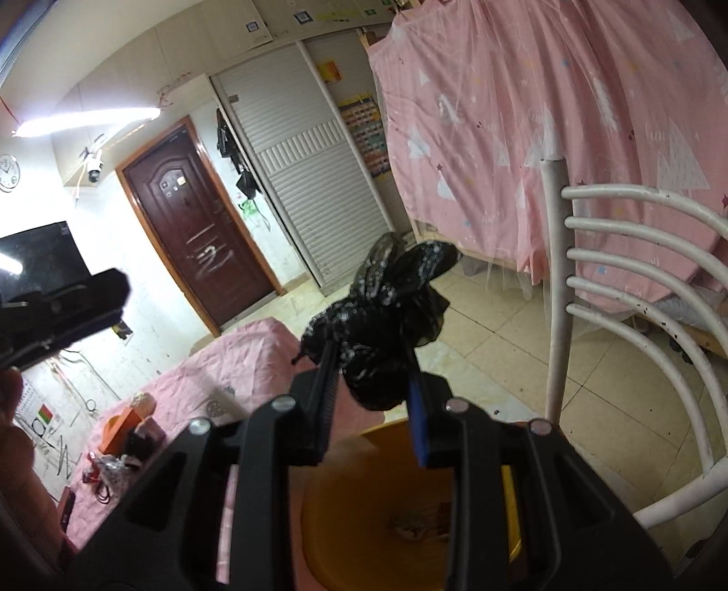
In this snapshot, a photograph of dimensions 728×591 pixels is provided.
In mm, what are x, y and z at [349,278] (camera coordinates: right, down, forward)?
(-157, -70, 2320)

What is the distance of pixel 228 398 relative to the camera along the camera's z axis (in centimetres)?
27.8

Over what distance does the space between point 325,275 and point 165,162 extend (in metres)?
1.985

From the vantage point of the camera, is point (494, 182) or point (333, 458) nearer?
point (333, 458)

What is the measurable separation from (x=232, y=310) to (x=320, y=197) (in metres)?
1.510

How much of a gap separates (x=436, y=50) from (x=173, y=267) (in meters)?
2.707

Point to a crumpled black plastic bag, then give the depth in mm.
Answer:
[387,318], 108 mm

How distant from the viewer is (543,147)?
0.728 metres

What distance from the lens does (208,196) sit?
229.8 cm

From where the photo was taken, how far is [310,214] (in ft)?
6.644

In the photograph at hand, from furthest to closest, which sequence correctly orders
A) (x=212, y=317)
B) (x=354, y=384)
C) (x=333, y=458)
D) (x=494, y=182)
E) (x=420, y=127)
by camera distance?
(x=212, y=317) > (x=420, y=127) > (x=494, y=182) > (x=333, y=458) > (x=354, y=384)

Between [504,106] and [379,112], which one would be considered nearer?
[504,106]

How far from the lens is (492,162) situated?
1.013 m

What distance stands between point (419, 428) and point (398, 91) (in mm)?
1619

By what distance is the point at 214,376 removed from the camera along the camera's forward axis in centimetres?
32.9

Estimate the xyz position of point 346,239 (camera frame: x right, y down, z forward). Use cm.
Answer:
(-17.6, -37.3, 220.3)

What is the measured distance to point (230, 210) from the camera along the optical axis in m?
2.306

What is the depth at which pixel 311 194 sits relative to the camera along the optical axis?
6.504 ft
